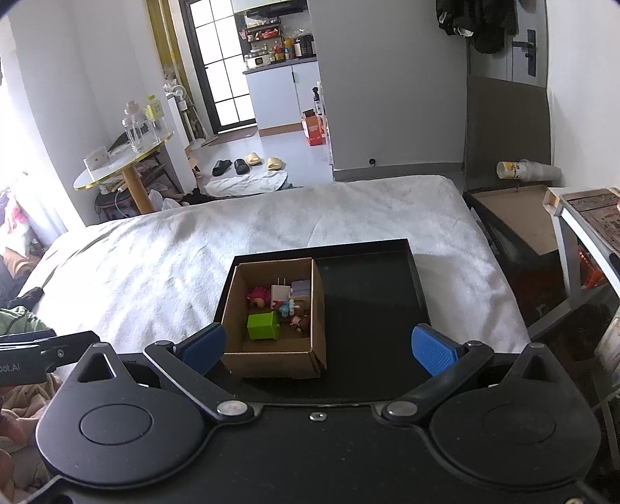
Identify the one closer to the camera: the surface at (310, 389) or the surface at (440, 283). Tell me briefly.
The surface at (310, 389) is nearer the lens.

Identify the one closer to the camera: the surface at (256, 101) or the surface at (548, 129). Tell me briefly.
The surface at (548, 129) is nearer the lens.

Identify the one closer to the camera: the surface at (307, 332) or the surface at (202, 76). Tell me briefly.
The surface at (307, 332) is nearer the lens.

distance from camera to the surface at (409, 266)? Roughly is fine. Tell me briefly.
It's about 575 mm away.

Length of the straight line joining the surface at (202, 76) and the surface at (256, 101)? Roughly is fine. Tell me briefly.
Just about 918 mm.

